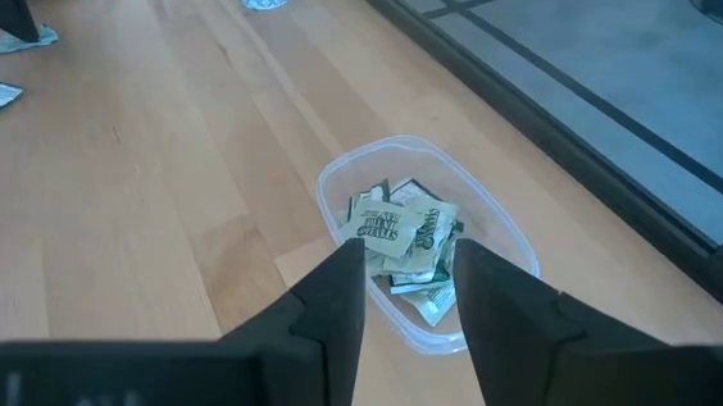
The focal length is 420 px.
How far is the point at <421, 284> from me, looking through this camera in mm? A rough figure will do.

Maybe 260 mm.

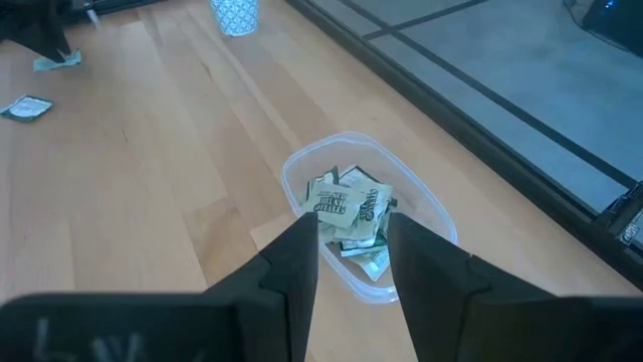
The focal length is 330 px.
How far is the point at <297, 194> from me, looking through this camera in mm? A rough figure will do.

Maybe 288 mm.

